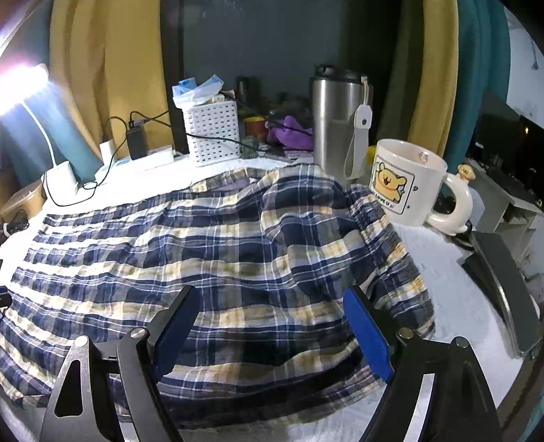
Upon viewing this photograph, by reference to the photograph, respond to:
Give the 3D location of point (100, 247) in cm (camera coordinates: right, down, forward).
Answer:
(-18.6, 2.6, 17.9)

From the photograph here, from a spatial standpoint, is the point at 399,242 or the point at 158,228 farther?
the point at 158,228

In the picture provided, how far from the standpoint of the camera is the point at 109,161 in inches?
14.79

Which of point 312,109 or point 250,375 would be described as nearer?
point 250,375

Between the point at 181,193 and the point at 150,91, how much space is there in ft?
0.994

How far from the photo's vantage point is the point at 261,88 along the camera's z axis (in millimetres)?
425

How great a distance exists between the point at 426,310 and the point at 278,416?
10.4 cm

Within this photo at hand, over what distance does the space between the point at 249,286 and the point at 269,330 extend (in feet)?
0.125

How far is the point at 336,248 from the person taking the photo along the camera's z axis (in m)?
0.147

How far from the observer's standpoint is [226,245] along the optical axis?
0.178 meters

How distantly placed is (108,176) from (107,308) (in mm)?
355

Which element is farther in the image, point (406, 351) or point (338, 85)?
point (338, 85)

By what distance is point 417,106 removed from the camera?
418 mm

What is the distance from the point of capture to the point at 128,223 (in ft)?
0.696

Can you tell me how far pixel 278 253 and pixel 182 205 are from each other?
0.116m

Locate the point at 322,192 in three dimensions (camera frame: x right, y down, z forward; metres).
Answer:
(0.039, -0.022, 0.165)

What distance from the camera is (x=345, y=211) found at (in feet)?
0.531

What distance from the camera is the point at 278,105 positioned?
45.1 cm

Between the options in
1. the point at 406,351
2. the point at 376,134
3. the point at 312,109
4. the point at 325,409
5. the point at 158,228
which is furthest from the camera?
the point at 376,134

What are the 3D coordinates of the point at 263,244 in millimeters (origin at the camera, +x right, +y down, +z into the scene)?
(-7, 19, 176)

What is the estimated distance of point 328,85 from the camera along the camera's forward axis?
22.0 centimetres

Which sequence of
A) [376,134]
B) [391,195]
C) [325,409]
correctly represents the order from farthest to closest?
1. [376,134]
2. [391,195]
3. [325,409]

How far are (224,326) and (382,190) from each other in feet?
0.723
